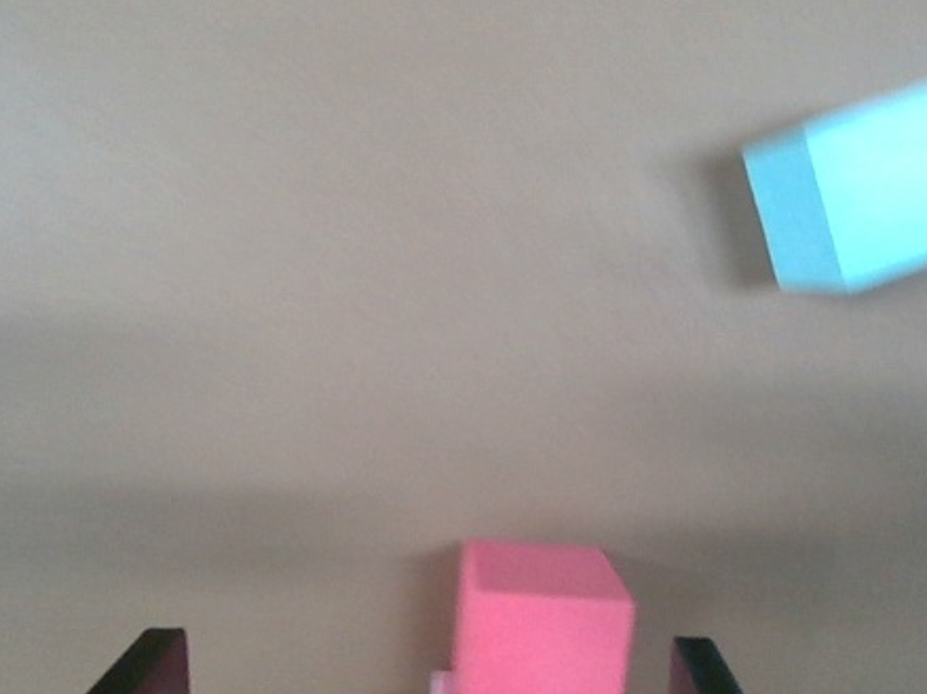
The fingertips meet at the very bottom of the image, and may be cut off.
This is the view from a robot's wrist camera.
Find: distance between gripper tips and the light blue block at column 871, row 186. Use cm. 22.8
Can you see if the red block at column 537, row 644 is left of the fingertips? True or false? false
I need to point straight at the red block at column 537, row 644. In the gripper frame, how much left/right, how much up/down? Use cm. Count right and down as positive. [2.9, 4.4]
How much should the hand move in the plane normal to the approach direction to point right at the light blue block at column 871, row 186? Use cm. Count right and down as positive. [14.6, -11.5]
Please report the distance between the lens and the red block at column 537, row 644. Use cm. 28.4
